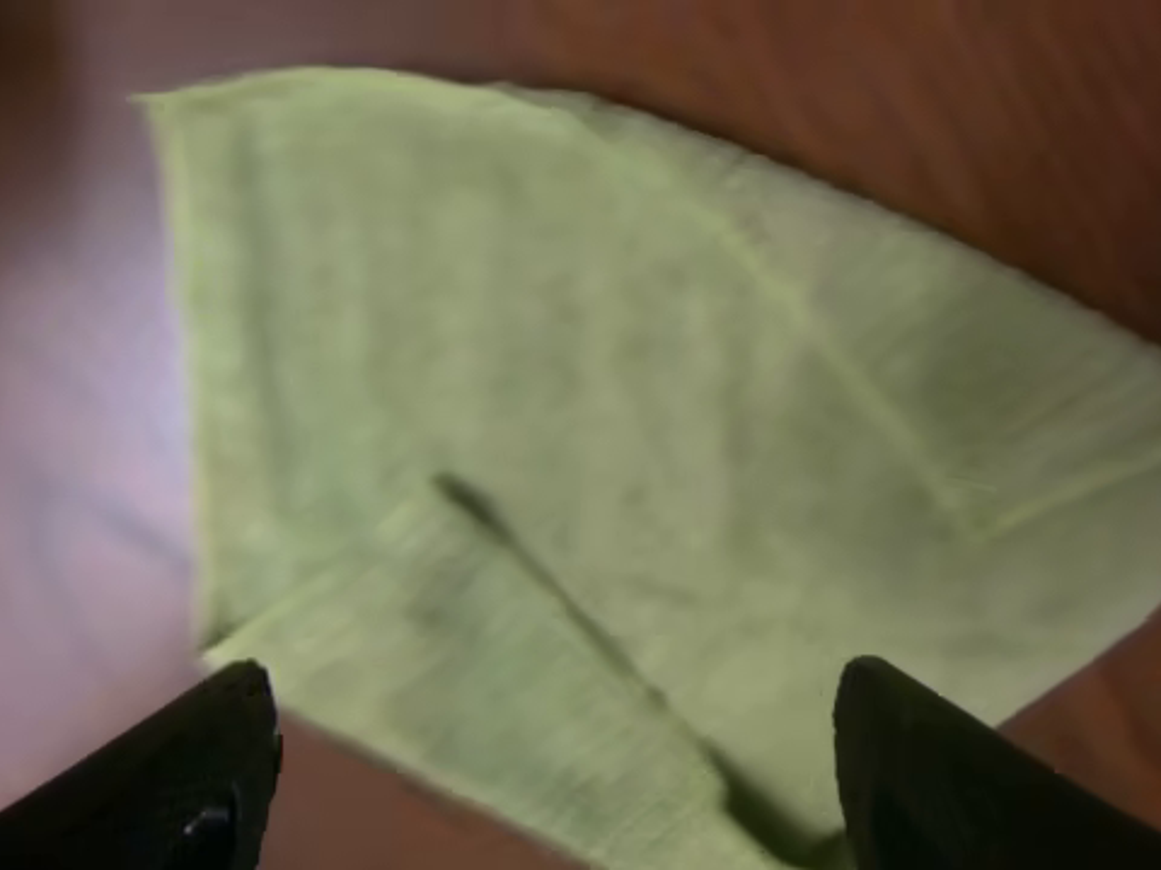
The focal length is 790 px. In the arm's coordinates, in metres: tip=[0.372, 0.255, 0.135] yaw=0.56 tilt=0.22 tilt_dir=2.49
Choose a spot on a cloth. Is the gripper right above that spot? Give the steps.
Cloth: at (676, 414)
Spot straight below the gripper: (585, 442)
Offset right in the image ≈ 0.026 m
Offset up in the image ≈ 0.010 m
Image right, in the arm's axes = (cos(yaw), sin(yaw)) = (cos(0.56), sin(0.56)) = (0.847, 0.531)
Image up, in the arm's axes = (-sin(yaw), cos(yaw)) = (-0.531, 0.847)
Move = offset right × image right + offset up × image up = 0.026 × (0.847, 0.531) + 0.010 × (-0.531, 0.847) = (0.017, 0.022) m
Target = tip + move = (0.372, 0.255) + (0.017, 0.022) = (0.389, 0.277) m
Distance to move = √(0.017² + 0.022²) = 0.028 m
Lined up (within 0.02 m)? 0.028 ≥ 0.02, so no
